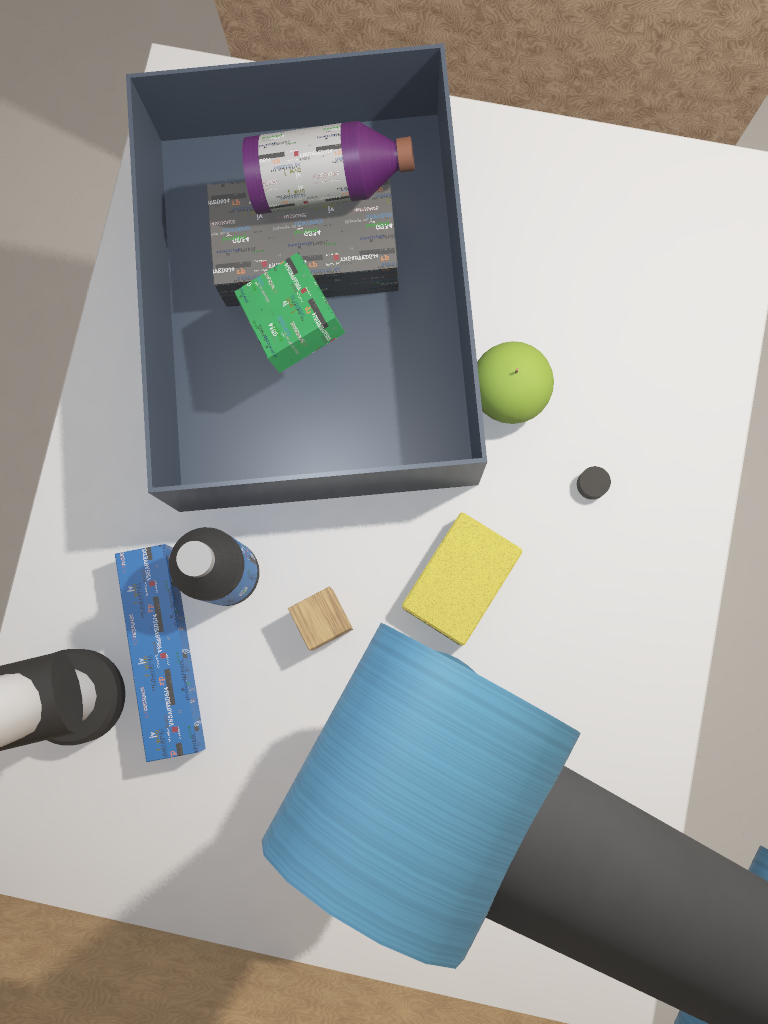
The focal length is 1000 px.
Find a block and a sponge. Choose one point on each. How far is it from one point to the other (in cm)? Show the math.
Block: pixel (320, 618), depth ≈ 93.8 cm
Sponge: pixel (462, 579), depth ≈ 95.3 cm
Offset across the image ≈ 13.9 cm
Depth offset = 95.3 - 93.8 = 1.5 cm
Straight-line distance = sqrt(offset across the image^2 + depth offset^2) = sqrt(13.9^2 + 1.5^2) = 14.0 cm
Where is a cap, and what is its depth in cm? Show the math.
Location: (593, 482)
Edge pixels: (581, 494), (605, 470)
Apparent span = sqrt((605 - 581)^2 + (494 - 470)^2) = 34 px
Actual span ≈ 3.3 cm
Depth = focal length * actual span / apparent span = 1000 * 3.3 / 34 = 97.1 cm
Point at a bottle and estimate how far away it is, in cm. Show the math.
Location: (320, 165)
Edge pixels: (245, 176), (412, 153)
Apparent span = sqrt((412 - 245)^2 + (176 - 153)^2) = 169 px
Actual span ≈ 15.2 cm
Depth = focal length * actual span / apparent span = 1000 * 15.2 / 169 = 89.9 cm
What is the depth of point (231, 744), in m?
0.967
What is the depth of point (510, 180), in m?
1.041
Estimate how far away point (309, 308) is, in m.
0.907
